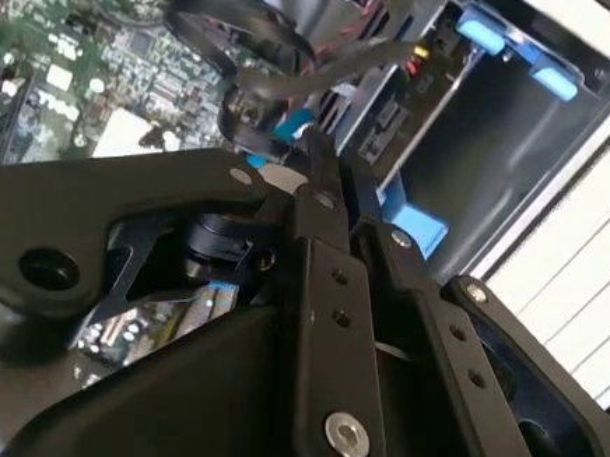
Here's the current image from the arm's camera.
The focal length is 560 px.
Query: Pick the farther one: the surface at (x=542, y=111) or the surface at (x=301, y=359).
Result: the surface at (x=542, y=111)
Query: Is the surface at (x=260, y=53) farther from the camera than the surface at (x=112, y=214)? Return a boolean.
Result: true
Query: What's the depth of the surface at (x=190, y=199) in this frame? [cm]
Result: 9.8 centimetres
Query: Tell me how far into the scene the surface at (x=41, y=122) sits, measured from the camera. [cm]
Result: 35.1 centimetres
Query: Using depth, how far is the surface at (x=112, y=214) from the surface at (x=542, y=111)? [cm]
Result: 20.2 centimetres
